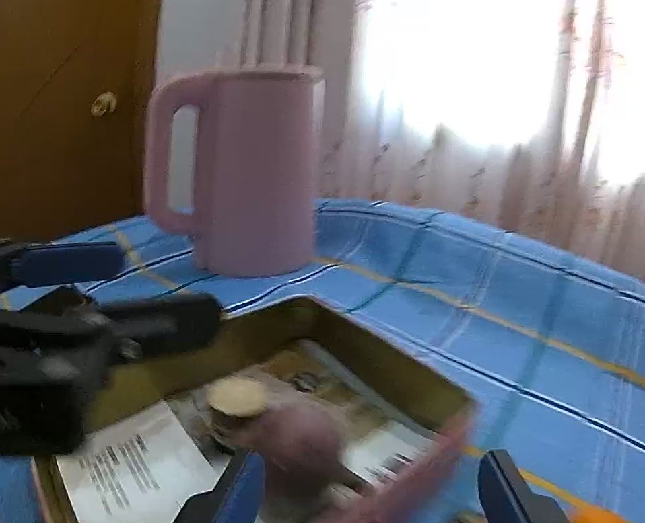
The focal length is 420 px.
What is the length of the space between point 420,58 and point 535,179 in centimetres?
57.4

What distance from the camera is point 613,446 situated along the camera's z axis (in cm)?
20.0

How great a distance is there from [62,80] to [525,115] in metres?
1.335

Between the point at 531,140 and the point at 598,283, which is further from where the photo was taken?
the point at 531,140

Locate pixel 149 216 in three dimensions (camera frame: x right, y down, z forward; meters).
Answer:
(-0.172, -0.051, 0.387)

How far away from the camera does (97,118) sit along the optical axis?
35.59 inches

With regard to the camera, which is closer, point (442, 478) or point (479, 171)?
point (442, 478)

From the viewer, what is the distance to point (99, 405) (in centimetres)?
20.5

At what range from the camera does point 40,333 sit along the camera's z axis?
77 millimetres

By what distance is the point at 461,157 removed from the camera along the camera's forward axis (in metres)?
1.184

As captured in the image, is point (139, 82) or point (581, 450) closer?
point (581, 450)

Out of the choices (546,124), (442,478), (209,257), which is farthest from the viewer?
(546,124)

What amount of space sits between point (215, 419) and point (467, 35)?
3.956 feet

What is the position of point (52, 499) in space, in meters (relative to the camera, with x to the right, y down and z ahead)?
(-0.136, 0.103, 0.143)

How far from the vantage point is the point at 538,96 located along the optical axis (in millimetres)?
1152

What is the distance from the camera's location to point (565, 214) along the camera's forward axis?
1317mm

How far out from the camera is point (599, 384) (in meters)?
0.260

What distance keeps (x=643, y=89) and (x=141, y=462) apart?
79.22 inches

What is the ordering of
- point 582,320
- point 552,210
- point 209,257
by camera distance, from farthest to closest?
point 552,210 → point 209,257 → point 582,320

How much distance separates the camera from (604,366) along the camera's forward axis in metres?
0.278

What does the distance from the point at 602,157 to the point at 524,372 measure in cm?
148.8

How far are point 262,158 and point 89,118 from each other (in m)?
0.789

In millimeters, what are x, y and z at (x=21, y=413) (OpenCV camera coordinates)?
(-67, 28, 68)
